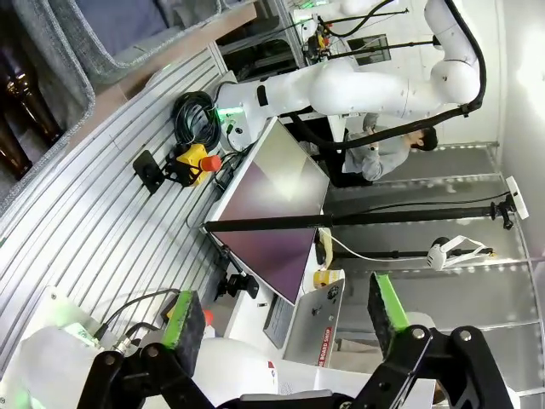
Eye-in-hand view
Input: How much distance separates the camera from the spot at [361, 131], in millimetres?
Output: Estimated at 2628 millimetres.
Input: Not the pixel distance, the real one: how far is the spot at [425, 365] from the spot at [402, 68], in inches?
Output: About 142.2 inches.
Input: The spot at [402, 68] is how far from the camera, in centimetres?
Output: Maybe 299.9 centimetres.
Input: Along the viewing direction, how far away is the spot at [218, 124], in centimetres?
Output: Maybe 82.9 centimetres.
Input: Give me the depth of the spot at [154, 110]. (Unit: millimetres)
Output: Roughly 652 millimetres.
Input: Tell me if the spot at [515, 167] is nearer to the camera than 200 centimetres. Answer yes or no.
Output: no
